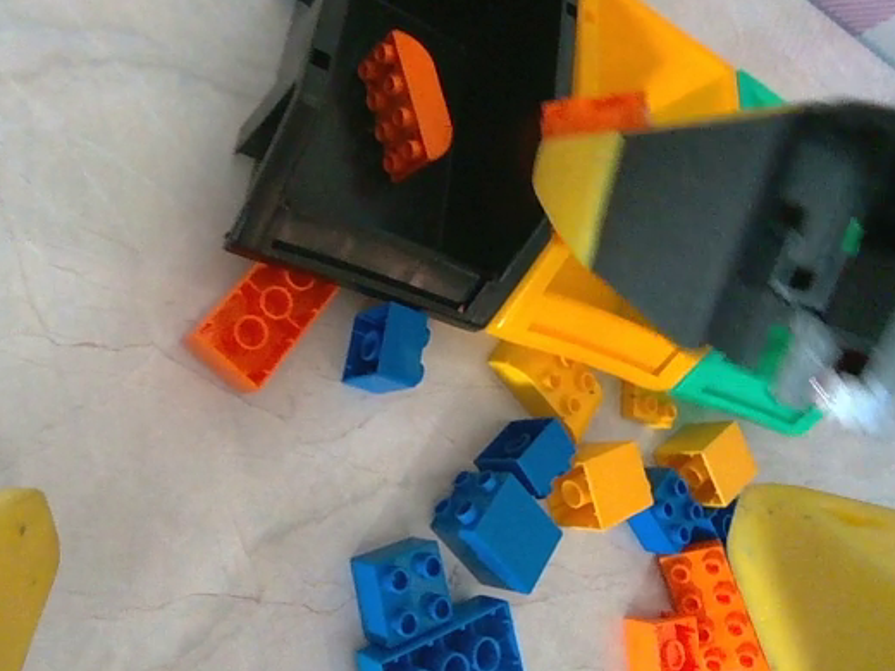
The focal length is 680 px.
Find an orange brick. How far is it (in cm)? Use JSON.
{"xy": [699, 578], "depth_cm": 34.4}
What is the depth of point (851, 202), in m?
0.14
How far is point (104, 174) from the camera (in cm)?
26.1
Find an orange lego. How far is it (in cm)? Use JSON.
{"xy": [267, 312], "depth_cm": 25.8}
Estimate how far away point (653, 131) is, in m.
0.16
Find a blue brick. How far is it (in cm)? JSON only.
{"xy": [493, 523], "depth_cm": 27.5}
